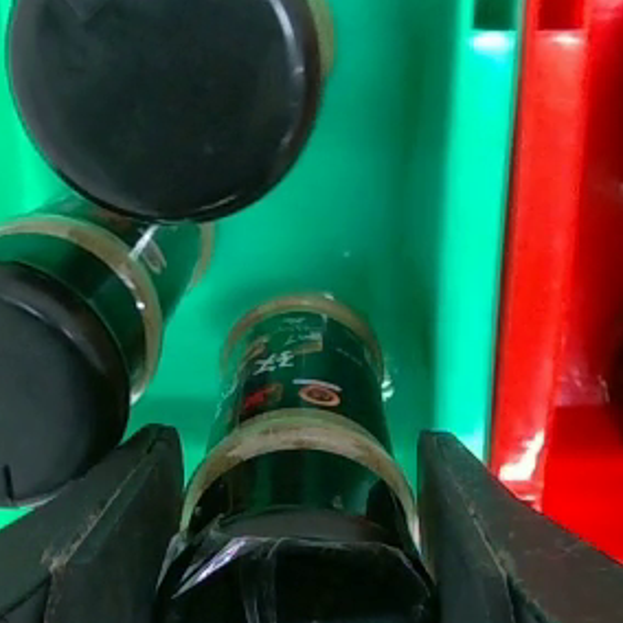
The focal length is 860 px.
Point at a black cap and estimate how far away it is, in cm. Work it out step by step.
Position in the image: (165, 64)
Edge pixels: (9, 58), (319, 58)
Apparent size = 319 - 9 = 310 px
Actual size ≈ 3.9 cm
Depth = focal length × actual size / apparent size = 860 × 3.9 / 310 = 10.8 cm
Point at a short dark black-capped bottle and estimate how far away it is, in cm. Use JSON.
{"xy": [297, 602], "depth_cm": 11.9}
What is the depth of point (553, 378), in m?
0.151
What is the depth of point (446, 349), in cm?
15.3
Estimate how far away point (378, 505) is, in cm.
12.9
